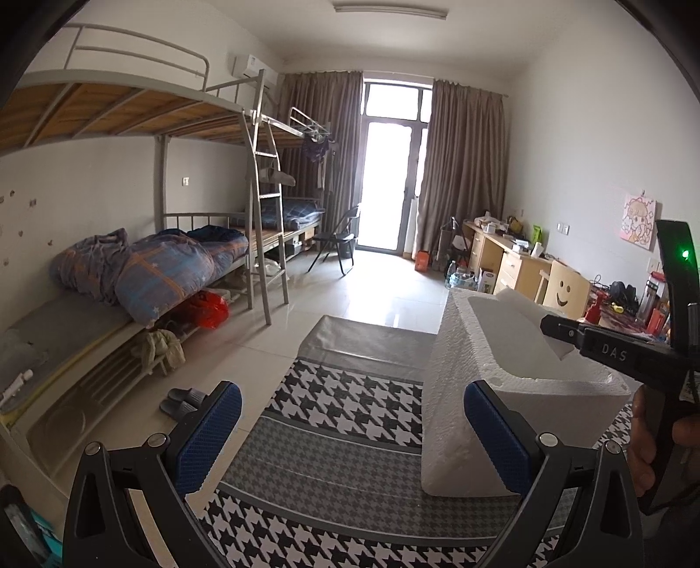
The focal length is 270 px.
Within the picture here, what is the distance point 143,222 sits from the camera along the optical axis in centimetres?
167.3

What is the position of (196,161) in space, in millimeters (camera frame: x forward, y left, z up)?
(2085, 1553, 1438)

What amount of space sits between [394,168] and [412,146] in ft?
1.403

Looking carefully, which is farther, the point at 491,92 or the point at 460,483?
the point at 491,92

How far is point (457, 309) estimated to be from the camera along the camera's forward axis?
25.5 cm

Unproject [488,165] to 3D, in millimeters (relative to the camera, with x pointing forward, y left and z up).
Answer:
(3001, -1876, 1916)

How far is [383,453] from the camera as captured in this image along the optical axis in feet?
0.885

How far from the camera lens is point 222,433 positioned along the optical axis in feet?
0.276

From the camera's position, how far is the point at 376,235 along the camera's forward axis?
3.853m

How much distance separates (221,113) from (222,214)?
2.591 feet

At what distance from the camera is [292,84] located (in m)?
2.925

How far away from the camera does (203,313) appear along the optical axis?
1.545 metres

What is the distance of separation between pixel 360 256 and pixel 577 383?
3.611 meters

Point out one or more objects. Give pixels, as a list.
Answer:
- box [460, 393]

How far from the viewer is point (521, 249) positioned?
5.337 ft

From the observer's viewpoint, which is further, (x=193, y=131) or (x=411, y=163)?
(x=411, y=163)

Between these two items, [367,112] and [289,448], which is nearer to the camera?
[289,448]

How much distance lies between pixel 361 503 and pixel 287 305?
205.3 centimetres
